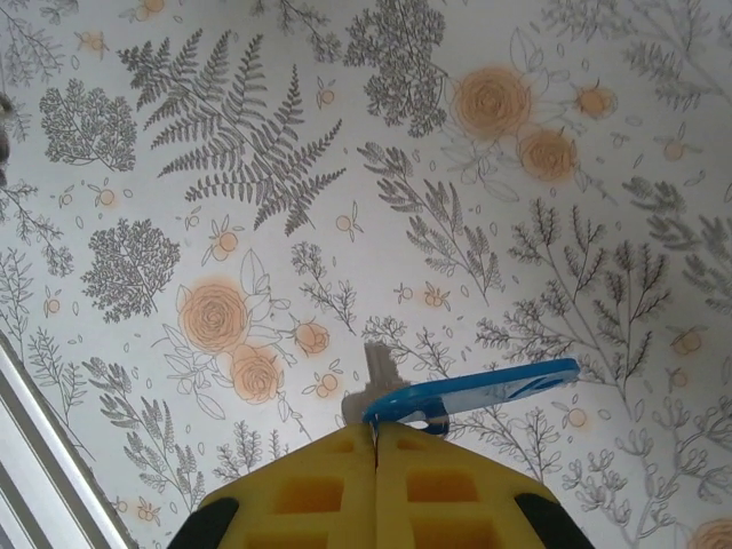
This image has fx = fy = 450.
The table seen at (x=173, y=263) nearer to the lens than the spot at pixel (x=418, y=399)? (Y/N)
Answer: N
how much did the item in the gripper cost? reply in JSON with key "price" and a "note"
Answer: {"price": null, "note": "can't tell the price from a photo"}
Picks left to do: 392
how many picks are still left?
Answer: There are 392 picks left to do.
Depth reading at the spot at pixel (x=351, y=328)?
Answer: 24.4 centimetres
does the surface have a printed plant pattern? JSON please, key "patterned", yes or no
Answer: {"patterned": "yes"}
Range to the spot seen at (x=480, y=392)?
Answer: 9.3 centimetres
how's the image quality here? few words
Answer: a bit soft and grainy
